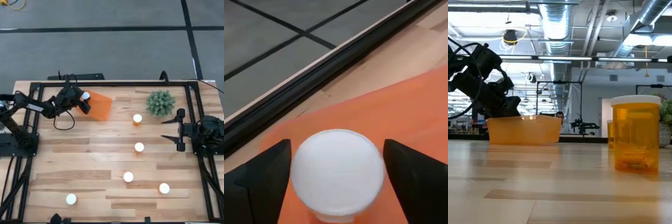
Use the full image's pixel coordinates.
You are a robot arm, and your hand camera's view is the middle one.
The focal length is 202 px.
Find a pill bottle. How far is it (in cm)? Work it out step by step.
Pixel: (337, 171)
Opposite edges: (304, 203), (371, 141)
Size in the image = sqrt((371 - 304)^2 + (203 - 141)^2) = 91 px
Actual size: about 4.3 cm
Depth = focal length * actual size / size in the image = 202 * 4.3 / 91 = 9.5 cm
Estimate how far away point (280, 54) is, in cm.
190.3
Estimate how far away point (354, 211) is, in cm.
8.4
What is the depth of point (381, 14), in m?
2.219
